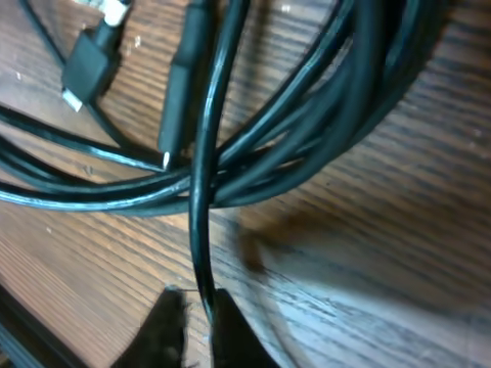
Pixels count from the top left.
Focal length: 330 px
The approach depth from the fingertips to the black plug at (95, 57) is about 3.0 cm.
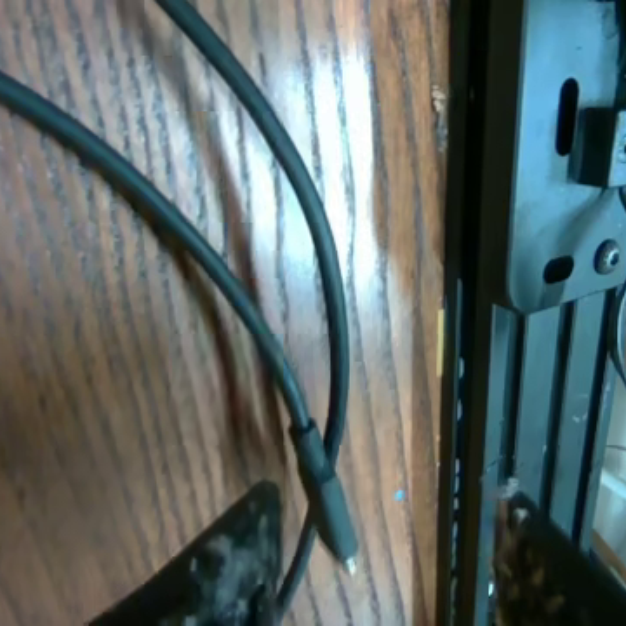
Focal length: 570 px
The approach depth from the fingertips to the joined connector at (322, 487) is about 2.9 cm.
